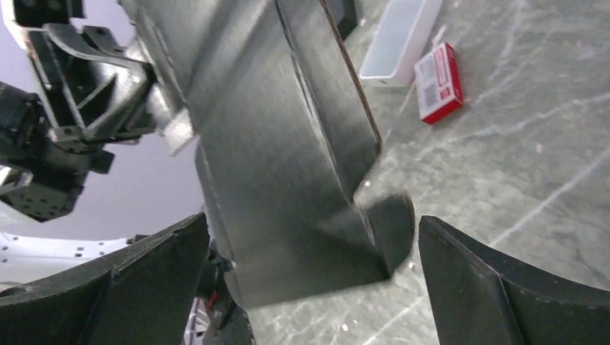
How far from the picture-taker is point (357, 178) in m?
0.115

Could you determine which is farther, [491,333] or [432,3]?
[432,3]

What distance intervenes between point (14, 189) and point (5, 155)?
1.93 inches

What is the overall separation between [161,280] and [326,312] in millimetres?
302

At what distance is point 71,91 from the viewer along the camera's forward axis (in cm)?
30.1

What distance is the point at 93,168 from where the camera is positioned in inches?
15.87

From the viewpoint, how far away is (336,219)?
0.404ft

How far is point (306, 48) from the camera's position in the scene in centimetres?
12.4

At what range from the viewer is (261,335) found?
478 millimetres

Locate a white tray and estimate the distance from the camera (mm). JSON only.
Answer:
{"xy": [400, 34], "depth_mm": 393}

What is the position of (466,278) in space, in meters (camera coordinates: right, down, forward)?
(0.041, 0.027, 0.092)

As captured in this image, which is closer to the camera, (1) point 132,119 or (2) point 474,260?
(2) point 474,260

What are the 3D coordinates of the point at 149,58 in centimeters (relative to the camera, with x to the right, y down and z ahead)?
(-10.3, -7.5, 25.7)

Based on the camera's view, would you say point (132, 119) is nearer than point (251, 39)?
No

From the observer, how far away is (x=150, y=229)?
2.923 ft

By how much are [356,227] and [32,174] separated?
0.396 m

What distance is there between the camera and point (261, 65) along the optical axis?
14.6 cm

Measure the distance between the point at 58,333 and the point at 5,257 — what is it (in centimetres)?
58.6
